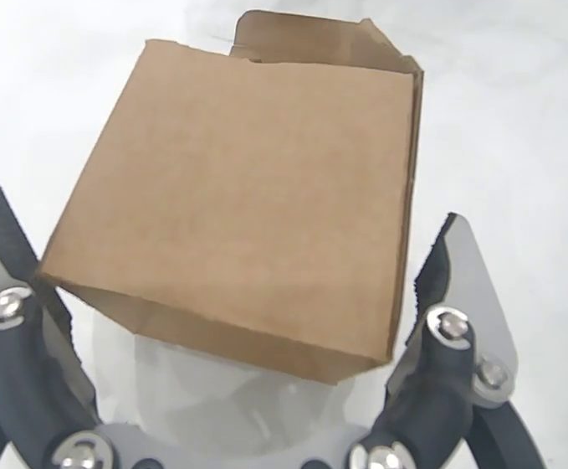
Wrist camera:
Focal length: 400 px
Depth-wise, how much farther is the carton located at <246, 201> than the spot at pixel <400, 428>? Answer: 0.023m
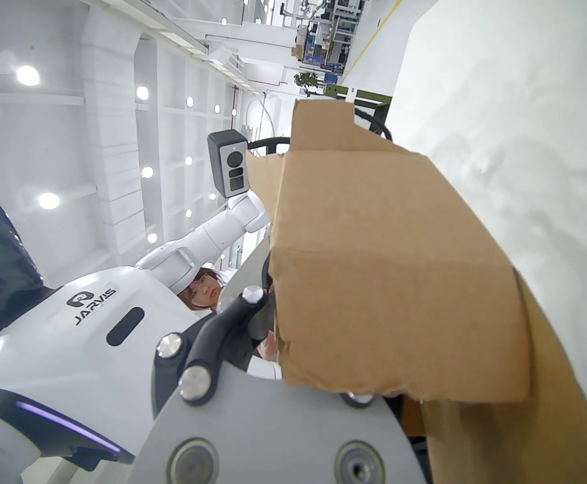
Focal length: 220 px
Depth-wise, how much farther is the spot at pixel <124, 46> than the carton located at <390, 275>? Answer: 3.434m
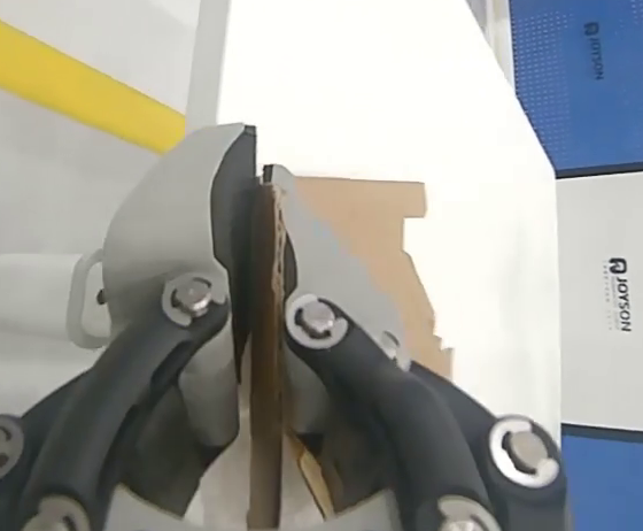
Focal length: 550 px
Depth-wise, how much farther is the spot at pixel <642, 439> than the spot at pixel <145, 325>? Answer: 3.081m
